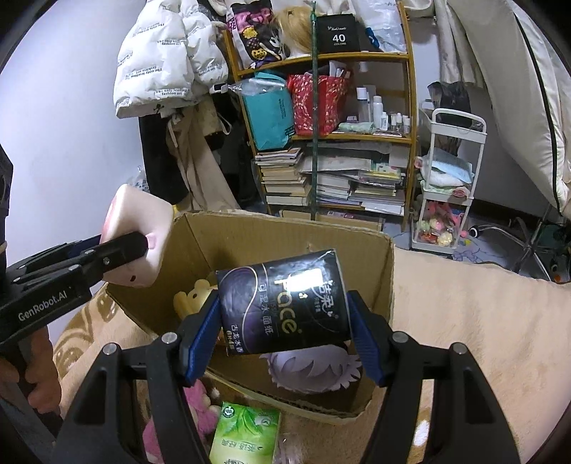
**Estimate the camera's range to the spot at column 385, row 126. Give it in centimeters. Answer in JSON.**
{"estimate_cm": 72.0}

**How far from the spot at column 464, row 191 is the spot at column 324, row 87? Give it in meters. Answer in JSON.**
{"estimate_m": 0.585}

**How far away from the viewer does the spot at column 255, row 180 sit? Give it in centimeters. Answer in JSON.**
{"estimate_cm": 104.4}

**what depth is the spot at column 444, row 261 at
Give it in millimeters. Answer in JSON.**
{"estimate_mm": 270}

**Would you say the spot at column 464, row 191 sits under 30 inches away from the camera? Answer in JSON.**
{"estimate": true}

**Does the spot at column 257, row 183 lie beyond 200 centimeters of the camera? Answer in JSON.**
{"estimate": false}

